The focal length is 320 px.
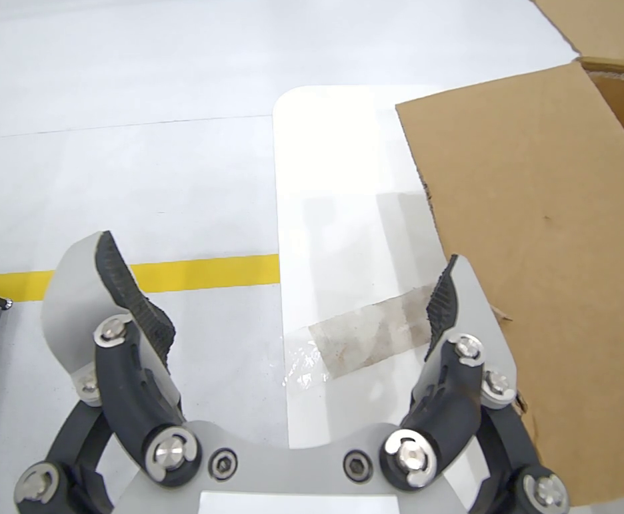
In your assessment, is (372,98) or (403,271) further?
(372,98)

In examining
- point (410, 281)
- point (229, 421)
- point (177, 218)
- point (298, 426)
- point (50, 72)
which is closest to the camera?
point (298, 426)

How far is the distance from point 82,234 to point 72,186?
0.207 metres

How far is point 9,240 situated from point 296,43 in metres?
1.379

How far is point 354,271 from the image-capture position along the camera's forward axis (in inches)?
11.93

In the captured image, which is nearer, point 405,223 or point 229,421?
point 405,223

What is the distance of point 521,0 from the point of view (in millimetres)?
1649

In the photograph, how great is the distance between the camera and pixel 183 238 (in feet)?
3.253

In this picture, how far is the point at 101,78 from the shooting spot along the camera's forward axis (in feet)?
4.055

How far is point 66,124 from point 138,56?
0.455 metres

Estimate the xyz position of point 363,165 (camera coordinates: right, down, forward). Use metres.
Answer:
(0.057, -0.101, 0.352)

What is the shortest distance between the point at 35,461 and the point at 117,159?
0.955 m

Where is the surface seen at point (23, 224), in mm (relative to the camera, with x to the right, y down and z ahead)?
(-979, -109, 970)

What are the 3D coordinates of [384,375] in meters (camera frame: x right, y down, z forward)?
(0.060, 0.099, 0.273)

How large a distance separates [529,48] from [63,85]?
83.57 inches

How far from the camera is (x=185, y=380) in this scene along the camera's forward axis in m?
0.837

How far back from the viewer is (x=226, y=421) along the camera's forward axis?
81.0 centimetres

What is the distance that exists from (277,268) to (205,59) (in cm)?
102.6

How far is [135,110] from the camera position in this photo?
3.867 ft

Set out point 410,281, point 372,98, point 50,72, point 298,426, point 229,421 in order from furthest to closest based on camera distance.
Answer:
point 50,72, point 229,421, point 372,98, point 410,281, point 298,426

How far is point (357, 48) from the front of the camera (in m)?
1.389

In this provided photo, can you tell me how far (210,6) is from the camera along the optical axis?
1458mm
